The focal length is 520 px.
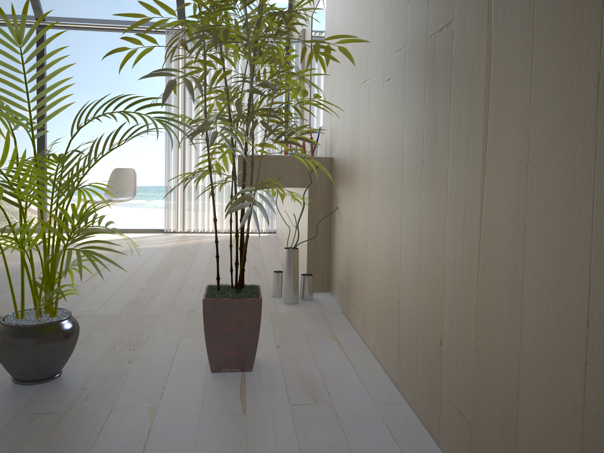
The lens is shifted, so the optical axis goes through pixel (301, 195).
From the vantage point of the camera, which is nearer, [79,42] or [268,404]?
[268,404]

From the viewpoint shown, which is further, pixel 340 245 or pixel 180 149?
pixel 180 149

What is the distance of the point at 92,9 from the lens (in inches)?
576

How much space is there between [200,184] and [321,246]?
2.65m

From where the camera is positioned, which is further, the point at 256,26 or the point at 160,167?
the point at 160,167

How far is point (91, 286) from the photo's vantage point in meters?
3.03

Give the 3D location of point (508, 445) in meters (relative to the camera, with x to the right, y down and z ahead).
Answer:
(0.40, 0.49, 1.02)

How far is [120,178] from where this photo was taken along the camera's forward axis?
5060 mm

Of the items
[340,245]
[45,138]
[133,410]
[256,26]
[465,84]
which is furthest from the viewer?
[45,138]

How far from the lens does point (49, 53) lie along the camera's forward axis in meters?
1.58

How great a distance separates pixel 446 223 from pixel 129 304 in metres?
1.89

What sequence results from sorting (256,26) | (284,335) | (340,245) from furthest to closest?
1. (340,245)
2. (284,335)
3. (256,26)

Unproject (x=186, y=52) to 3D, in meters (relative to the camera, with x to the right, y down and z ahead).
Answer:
(-1.16, -1.43, 5.23)

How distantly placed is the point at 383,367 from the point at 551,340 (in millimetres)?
1072

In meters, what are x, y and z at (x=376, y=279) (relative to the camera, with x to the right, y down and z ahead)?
(0.28, 0.32, 2.00)

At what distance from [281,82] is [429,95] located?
2.08ft

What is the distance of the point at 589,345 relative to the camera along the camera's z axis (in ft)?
2.59

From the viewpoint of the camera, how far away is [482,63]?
115 centimetres

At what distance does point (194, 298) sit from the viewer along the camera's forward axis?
280 centimetres

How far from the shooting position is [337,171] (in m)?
2.80

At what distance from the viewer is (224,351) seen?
179 cm

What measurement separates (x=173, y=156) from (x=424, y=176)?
164 inches

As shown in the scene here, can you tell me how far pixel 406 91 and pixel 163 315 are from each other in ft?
5.11
